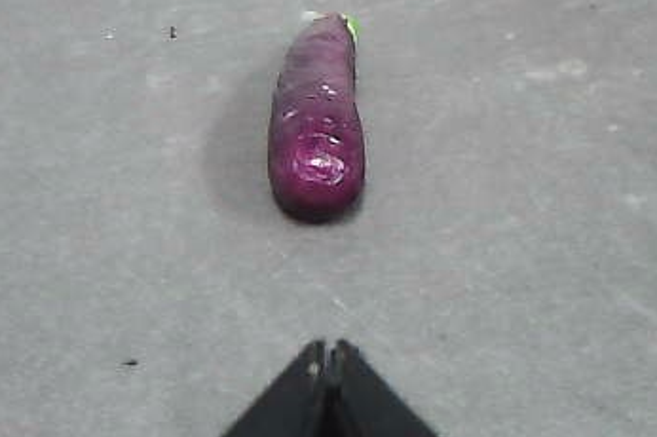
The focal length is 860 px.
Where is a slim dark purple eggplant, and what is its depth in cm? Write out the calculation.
Pixel: (316, 145)
Edge pixels: (272, 117), (359, 117)
Size in pixels = 359 − 272 = 87 px
Physical size ≈ 3.4 cm
Depth = focal length × physical size / size in pixels = 860 × 3.4 / 87 = 33.6 cm
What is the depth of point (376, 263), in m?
0.312
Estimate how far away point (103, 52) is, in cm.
45.9
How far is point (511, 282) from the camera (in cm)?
30.0
